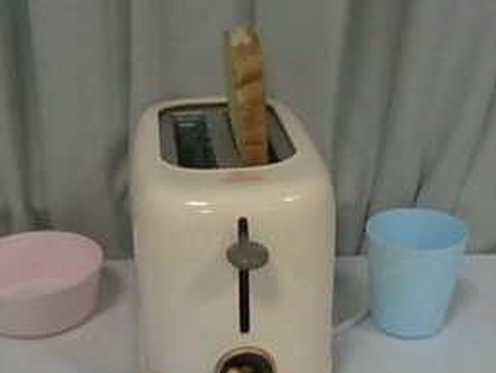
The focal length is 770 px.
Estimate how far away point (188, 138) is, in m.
0.56
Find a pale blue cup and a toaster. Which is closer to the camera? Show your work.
Pale blue cup: at (404, 263), depth ≈ 56.4 cm
Toaster: at (232, 240), depth ≈ 45.4 cm
Depths: 45.4 < 56.4
Answer: toaster
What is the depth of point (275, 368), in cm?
49.3
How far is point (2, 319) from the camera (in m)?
0.60
